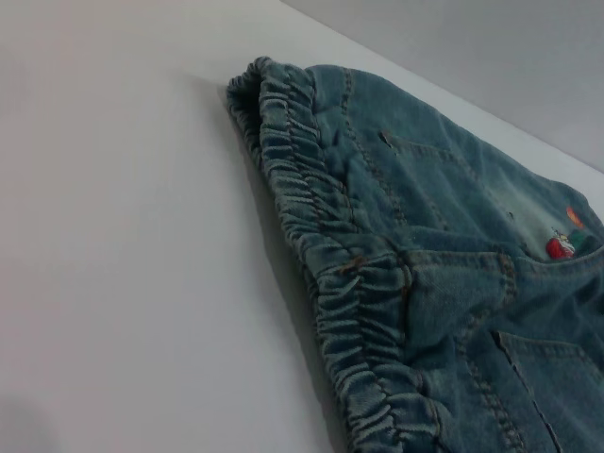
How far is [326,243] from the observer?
0.271 m

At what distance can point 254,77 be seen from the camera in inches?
12.91

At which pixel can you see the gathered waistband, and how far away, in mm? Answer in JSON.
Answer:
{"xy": [322, 246], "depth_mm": 268}

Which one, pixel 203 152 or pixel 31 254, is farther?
pixel 203 152

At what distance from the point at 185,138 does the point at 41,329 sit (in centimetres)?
13.2

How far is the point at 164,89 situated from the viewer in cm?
29.9

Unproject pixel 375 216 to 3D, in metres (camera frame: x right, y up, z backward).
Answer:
(0.043, 0.008, -0.324)

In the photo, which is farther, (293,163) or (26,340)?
(293,163)

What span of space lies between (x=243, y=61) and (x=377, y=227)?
0.142 m

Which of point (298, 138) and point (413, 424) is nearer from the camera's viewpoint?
point (413, 424)

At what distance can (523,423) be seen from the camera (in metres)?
0.284

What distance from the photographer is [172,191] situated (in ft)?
0.836

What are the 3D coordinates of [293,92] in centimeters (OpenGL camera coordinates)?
(-0.3, 8.0, -33.4)

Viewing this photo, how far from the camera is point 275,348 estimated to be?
0.234 m

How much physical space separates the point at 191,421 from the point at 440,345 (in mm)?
133

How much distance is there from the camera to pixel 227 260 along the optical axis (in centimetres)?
24.9

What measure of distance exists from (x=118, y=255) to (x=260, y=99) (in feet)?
0.455

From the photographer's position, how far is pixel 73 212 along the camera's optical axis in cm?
21.4
